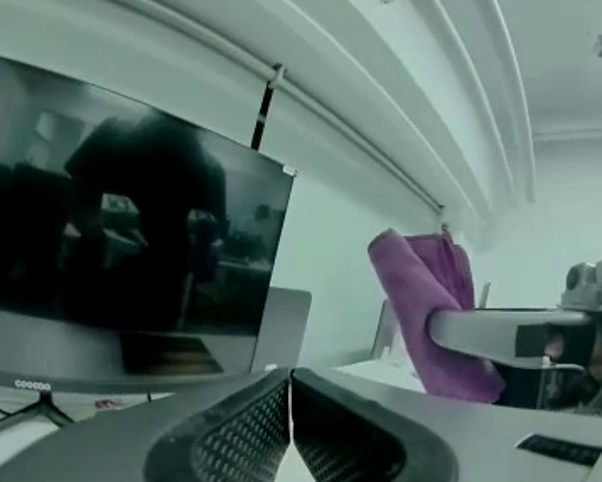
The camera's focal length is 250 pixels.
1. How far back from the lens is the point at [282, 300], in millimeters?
583 mm.
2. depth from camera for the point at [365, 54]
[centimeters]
91.6 cm.
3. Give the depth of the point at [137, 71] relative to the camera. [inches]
22.2 in.
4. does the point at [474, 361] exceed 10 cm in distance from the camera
Yes.
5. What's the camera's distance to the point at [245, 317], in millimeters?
364 mm.
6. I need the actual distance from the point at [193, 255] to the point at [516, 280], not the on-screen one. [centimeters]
285.1 cm.
